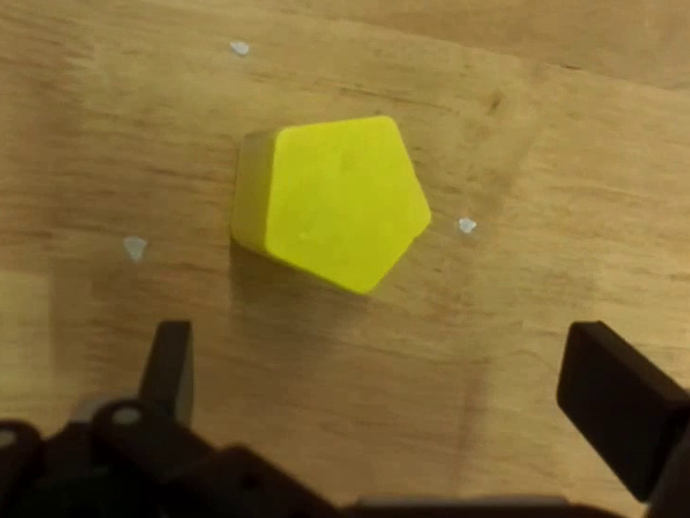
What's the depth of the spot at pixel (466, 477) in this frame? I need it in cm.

23.9 centimetres

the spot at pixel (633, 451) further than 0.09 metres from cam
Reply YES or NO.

YES

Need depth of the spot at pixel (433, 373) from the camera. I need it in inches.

9.2 inches

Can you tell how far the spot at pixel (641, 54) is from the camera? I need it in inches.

9.5 inches

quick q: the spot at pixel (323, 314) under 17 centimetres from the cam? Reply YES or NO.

NO

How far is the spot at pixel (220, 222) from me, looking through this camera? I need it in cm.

20.7 centimetres

